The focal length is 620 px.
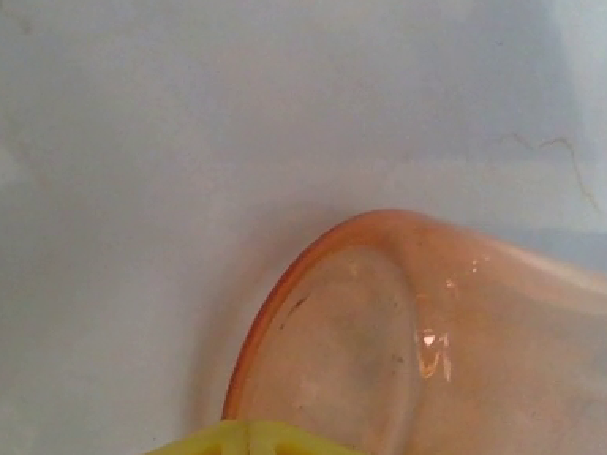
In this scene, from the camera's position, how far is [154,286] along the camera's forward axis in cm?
12.1

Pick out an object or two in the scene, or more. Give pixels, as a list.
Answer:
- orange dripper [492,383]

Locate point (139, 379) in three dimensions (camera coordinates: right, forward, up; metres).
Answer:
(-0.032, 0.121, -0.030)

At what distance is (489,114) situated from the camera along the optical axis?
224mm

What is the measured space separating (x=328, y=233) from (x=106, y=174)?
0.215ft

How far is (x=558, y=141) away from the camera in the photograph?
27.5 centimetres

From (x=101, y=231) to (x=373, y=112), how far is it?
0.290 feet

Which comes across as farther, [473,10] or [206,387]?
[473,10]

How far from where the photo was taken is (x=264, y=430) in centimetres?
8.7

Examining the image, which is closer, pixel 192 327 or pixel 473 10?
pixel 192 327

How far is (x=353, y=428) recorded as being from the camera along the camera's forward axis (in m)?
0.169

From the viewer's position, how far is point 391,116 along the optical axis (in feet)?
0.586

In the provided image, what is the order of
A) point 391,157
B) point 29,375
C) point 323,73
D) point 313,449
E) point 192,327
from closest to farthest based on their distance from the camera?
point 313,449 < point 29,375 < point 192,327 < point 323,73 < point 391,157

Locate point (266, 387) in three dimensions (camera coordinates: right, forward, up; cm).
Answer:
(-0.9, 14.4, -3.7)

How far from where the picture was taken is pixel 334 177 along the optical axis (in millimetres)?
161

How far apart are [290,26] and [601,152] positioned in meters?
0.230

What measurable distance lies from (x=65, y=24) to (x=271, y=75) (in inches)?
2.01

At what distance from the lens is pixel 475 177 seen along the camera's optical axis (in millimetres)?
220
